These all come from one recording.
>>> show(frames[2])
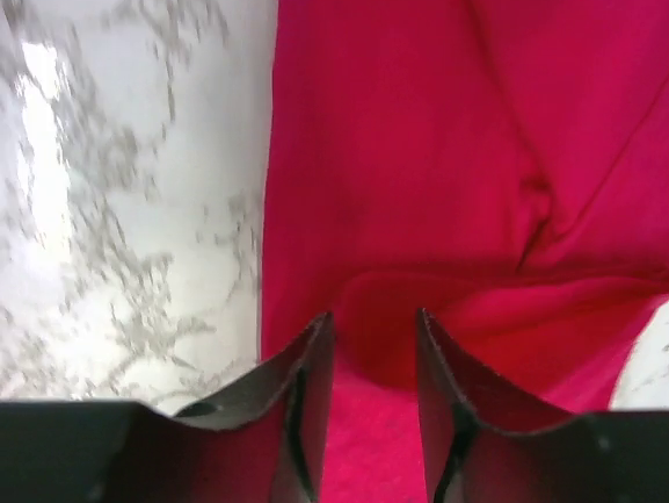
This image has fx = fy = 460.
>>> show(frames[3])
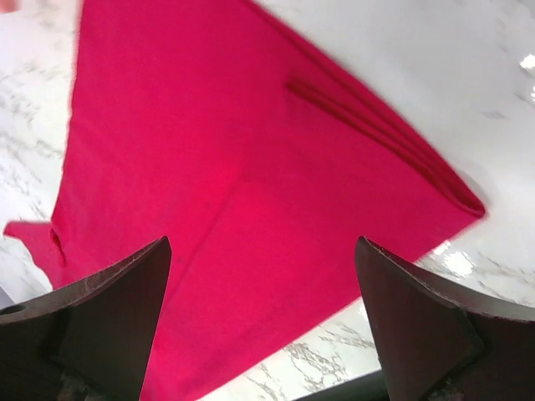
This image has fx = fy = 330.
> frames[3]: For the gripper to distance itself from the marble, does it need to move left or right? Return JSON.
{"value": "left"}
